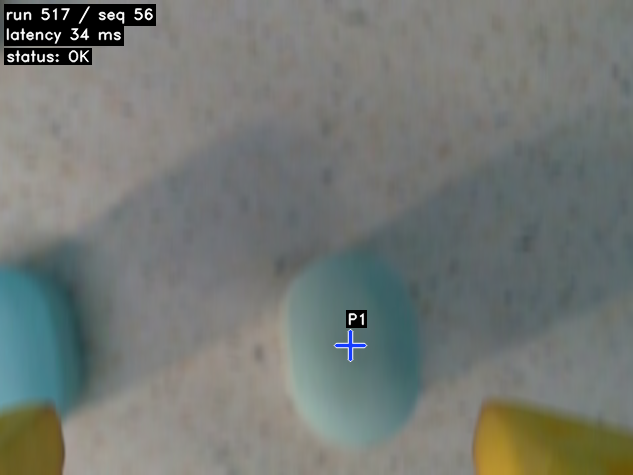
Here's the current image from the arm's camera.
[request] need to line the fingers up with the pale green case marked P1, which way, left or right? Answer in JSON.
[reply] {"value": "right"}
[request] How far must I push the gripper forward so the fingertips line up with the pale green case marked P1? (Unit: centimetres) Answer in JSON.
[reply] {"value_cm": 5.8}
